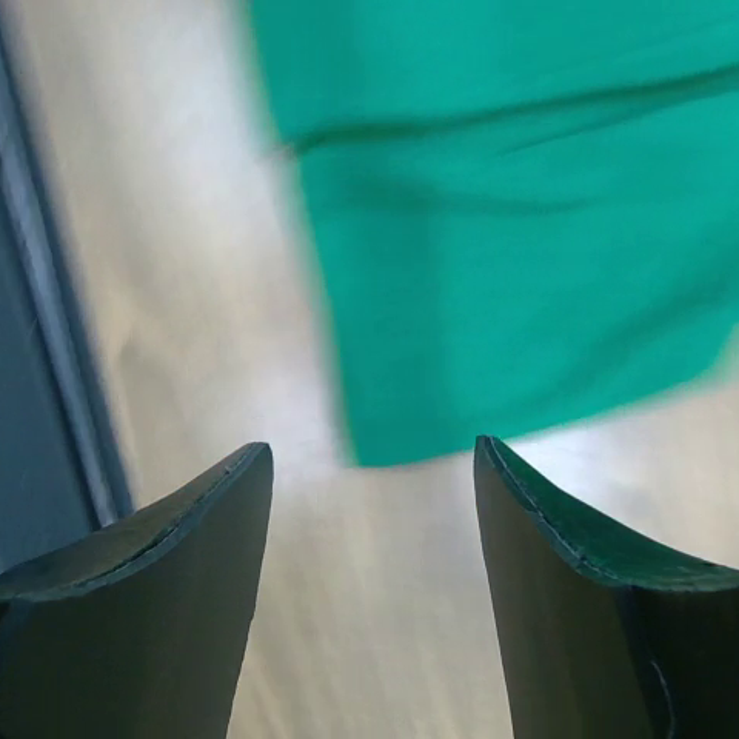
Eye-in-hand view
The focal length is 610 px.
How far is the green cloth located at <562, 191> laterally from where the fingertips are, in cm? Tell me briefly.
6.4 cm to the right, approximately.
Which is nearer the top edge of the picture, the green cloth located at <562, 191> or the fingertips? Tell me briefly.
The green cloth located at <562, 191> is nearer the top of the picture than the fingertips.
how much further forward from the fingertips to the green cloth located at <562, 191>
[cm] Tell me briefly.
The green cloth located at <562, 191>: 10.0 cm.
